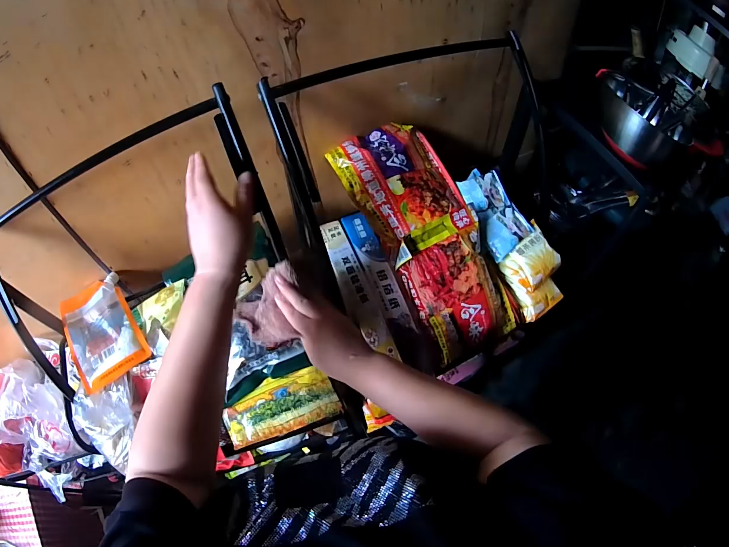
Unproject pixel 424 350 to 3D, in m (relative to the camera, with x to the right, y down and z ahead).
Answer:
(0.101, 0.127, 0.587)

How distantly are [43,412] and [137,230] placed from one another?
39.6 cm

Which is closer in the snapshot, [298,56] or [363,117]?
[298,56]

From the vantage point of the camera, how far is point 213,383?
330mm

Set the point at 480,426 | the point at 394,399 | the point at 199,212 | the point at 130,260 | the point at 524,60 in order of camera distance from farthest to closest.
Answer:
1. the point at 130,260
2. the point at 524,60
3. the point at 394,399
4. the point at 480,426
5. the point at 199,212

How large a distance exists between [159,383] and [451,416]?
1.095ft

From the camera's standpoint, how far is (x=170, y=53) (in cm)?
36.4

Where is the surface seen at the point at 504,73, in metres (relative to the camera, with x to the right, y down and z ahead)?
(0.339, -0.456, 0.701)

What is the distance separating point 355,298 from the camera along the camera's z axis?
583mm

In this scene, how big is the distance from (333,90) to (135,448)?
592 millimetres

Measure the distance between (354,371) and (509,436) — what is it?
21.5 centimetres

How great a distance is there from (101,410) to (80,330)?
169 mm

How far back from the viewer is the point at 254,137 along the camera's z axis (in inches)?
21.06

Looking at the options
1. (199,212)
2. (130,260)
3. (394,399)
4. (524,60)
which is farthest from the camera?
(130,260)

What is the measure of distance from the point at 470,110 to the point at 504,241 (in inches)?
13.20

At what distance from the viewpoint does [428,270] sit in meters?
0.565

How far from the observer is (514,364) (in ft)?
4.843

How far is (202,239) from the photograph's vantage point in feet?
1.139

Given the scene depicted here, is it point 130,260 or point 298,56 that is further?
point 130,260

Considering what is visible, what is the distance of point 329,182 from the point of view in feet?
2.393

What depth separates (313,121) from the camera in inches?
22.79

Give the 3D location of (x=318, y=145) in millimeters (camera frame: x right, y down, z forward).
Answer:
(-77, -228, 615)

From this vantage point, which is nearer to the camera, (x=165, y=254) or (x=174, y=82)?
(x=174, y=82)
